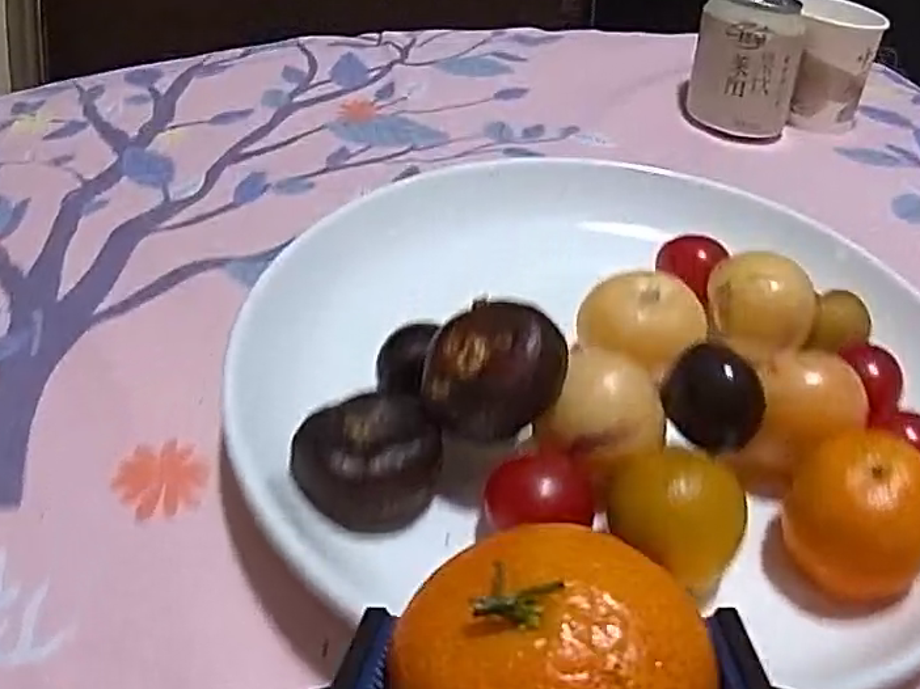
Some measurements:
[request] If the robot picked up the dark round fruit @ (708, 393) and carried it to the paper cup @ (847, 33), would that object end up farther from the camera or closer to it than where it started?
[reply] farther
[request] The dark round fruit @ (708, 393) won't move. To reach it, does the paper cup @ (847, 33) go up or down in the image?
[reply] down
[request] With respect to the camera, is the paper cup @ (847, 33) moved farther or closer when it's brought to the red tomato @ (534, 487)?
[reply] closer
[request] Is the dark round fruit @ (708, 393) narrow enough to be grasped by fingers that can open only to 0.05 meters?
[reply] yep
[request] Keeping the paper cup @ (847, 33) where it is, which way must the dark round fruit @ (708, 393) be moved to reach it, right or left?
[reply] right
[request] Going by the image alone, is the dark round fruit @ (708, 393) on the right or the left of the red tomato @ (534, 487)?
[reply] right
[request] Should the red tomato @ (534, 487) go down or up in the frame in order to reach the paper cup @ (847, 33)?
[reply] up
